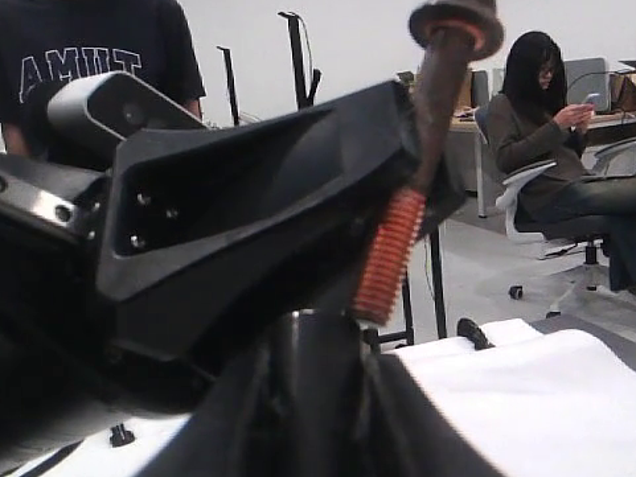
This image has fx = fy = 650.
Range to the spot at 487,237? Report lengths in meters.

4.260 meters

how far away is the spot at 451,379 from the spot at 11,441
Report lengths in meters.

0.550 meters

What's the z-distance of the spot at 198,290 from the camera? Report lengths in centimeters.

14.0 centimeters

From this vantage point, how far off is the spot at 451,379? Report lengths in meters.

0.683 meters

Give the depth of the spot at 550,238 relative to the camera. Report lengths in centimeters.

289.6 centimeters

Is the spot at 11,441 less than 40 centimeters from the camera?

yes

